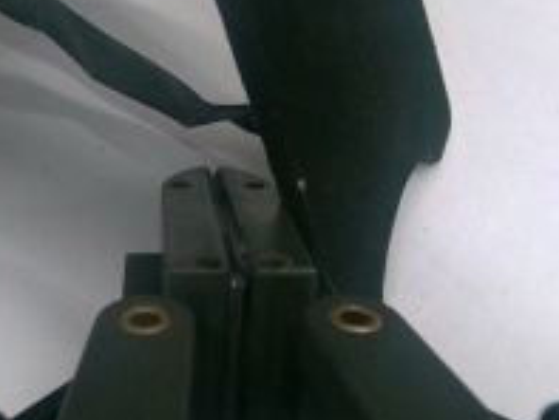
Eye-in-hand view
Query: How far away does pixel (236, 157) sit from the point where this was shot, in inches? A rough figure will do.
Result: 5 inches from the camera.
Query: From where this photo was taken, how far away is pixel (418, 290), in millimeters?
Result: 126 millimeters or so.
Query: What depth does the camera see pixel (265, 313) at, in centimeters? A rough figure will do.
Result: The depth is 8 centimeters.
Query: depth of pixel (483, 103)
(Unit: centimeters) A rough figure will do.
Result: Looks like 16 centimeters.
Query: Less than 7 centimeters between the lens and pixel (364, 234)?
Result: nope
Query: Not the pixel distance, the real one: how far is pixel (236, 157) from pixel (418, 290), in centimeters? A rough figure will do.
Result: About 5 centimeters apart.
